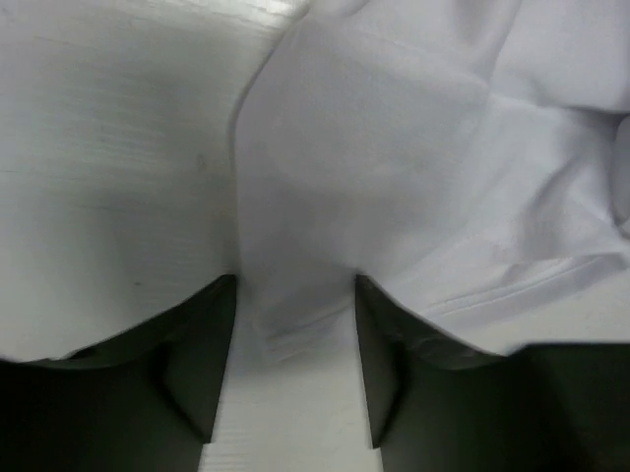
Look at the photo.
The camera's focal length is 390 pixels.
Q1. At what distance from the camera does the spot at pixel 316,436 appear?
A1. 204 mm

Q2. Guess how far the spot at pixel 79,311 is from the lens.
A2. 140 mm

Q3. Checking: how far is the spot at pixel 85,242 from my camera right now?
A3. 129 mm

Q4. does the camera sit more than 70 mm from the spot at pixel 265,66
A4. yes

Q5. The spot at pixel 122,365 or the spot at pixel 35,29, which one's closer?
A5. the spot at pixel 122,365

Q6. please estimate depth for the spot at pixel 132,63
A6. 109 mm

